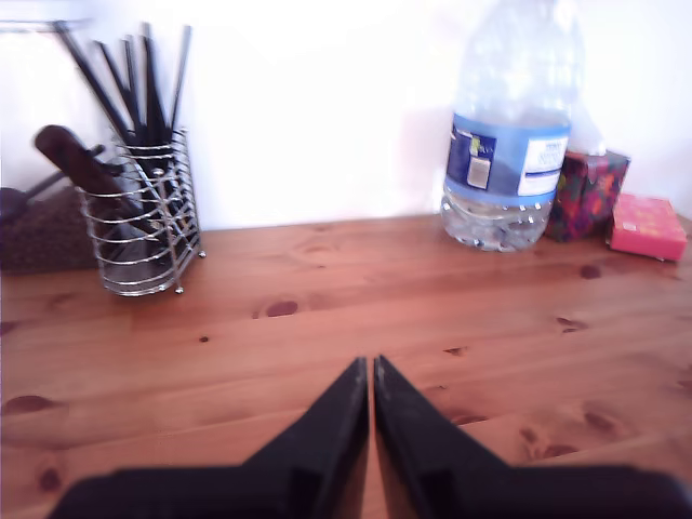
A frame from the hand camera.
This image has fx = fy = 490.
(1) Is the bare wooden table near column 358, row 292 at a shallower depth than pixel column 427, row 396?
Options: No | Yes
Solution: No
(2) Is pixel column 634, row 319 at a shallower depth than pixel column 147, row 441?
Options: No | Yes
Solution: No
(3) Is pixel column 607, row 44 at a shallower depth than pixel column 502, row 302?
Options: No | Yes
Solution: No
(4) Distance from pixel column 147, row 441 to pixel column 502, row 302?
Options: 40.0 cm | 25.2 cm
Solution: 40.0 cm
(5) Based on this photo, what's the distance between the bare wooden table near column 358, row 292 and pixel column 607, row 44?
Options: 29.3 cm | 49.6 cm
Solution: 49.6 cm
